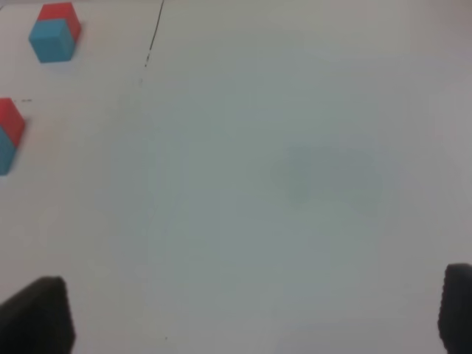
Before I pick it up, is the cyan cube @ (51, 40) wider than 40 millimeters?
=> Yes
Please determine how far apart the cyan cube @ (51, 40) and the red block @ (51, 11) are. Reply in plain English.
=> ~62 millimeters
